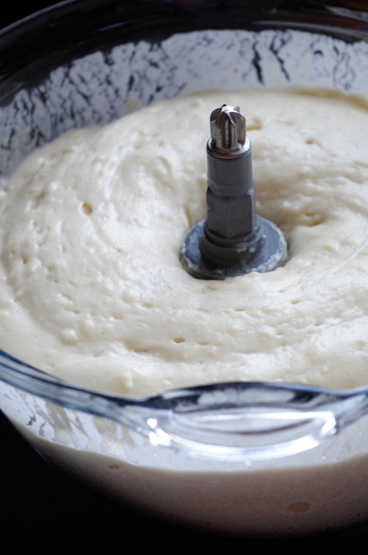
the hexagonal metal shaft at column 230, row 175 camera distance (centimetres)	36
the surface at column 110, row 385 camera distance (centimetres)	34
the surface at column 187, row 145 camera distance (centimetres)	43
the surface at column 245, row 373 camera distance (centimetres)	34
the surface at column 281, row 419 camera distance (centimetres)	28
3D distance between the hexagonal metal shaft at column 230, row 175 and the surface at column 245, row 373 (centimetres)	8
